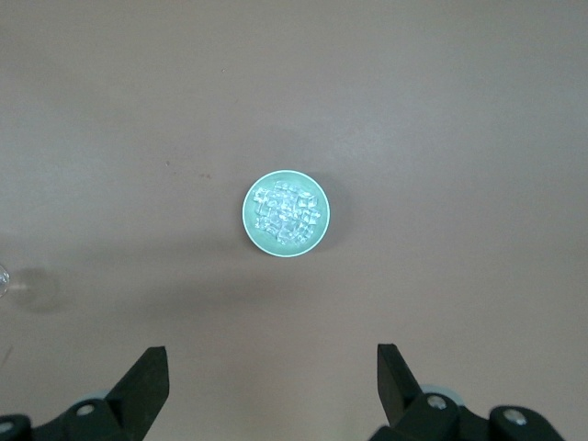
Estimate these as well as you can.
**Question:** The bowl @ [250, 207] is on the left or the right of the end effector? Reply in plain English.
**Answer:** In the photo, the bowl @ [250, 207] is found to the left of the gripper.

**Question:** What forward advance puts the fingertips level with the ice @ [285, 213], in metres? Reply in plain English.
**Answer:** The forward distance from the fingertips along the approach axis to the ice @ [285, 213] is 0.42m.

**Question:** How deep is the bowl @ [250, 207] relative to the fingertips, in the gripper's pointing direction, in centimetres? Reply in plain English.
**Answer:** The remaining forward travel before the fingers are even with the bowl @ [250, 207] is 41cm.

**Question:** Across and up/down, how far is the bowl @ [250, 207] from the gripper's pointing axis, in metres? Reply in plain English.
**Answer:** To line the gripper up with the bowl @ [250, 207] in its own frame, it should move 0.06m left and 0.04m up.

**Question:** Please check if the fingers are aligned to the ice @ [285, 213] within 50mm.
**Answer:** Yep.

